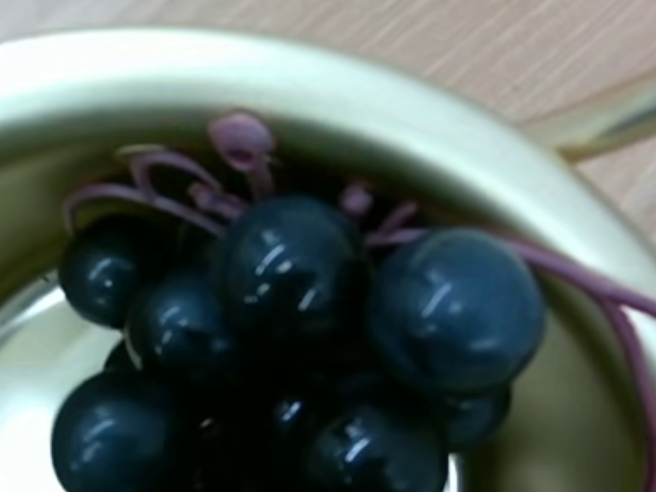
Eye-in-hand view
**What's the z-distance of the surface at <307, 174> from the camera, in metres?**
Roughly 0.08 m.

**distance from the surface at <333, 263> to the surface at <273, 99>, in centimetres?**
They're about 2 cm apart.

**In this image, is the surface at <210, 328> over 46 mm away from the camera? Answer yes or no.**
Yes

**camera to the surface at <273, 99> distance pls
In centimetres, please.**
Estimated at 7 cm.

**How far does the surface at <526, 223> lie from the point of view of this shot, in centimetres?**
I'd estimate 8 cm.

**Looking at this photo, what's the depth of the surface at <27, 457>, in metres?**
0.13 m from the camera.

